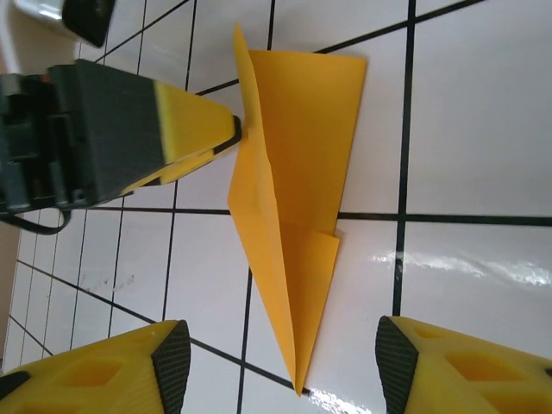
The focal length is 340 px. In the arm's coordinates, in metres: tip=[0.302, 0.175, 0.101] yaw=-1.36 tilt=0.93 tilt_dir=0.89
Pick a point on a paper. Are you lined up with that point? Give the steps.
Paper: pixel (302, 97)
Going straight down, the gripper lands at: (407, 312)
Gap right in the image ~ -0.048 m
Gap up in the image ~ 0.127 m
Image right, in the arm's axes = (cos(yaw), sin(yaw)) = (cos(-1.36), sin(-1.36)) = (0.209, -0.978)
Image up, in the arm's axes = (-sin(yaw), cos(yaw)) = (0.978, 0.209)
Move = gap right * image right + gap up * image up = -0.048 * (0.209, -0.978) + 0.127 * (0.978, 0.209) = (0.114, 0.073) m
Target = tip + move = (0.302, 0.175) + (0.114, 0.073) = (0.416, 0.248) m
Length of the move = sqrt(0.114**2 + 0.073**2) = 0.135 m
Lined up (within 0.02 m)? 0.135 >= 0.02, so no
